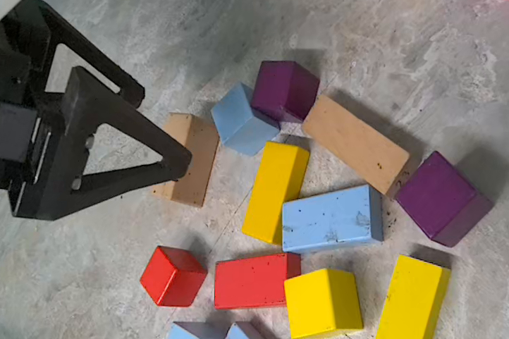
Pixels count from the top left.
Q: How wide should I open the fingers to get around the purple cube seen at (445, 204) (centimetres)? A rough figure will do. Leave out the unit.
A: 4
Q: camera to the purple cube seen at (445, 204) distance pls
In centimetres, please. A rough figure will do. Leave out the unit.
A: 22
